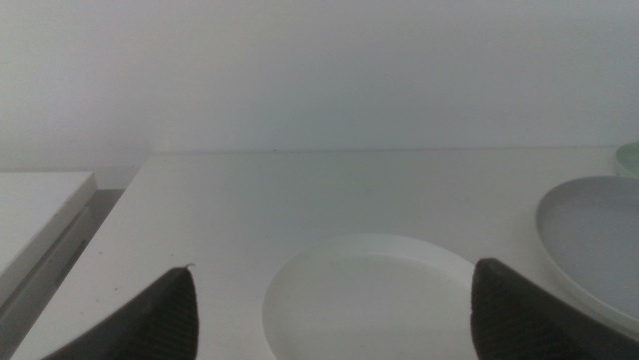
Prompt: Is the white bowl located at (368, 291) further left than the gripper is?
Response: no

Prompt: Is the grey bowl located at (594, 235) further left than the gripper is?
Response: no

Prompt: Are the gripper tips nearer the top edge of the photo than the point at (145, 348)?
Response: yes

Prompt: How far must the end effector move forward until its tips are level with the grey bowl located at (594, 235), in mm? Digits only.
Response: 308

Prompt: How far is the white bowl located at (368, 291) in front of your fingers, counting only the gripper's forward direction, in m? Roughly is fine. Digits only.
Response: 0.23

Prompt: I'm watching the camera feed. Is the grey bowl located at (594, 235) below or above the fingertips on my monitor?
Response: above

